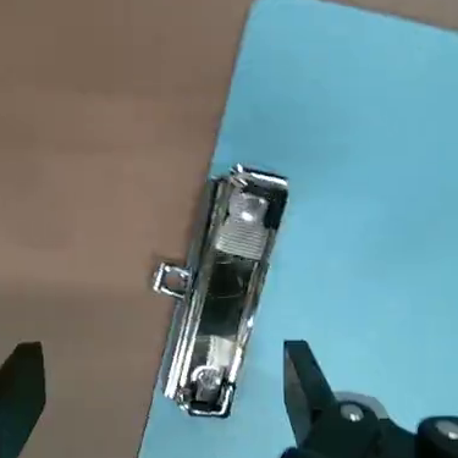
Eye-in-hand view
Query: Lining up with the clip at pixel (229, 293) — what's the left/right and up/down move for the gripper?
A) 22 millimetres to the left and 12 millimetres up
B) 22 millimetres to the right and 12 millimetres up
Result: B)
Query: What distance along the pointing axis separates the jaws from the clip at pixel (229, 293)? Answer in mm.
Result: 20 millimetres.
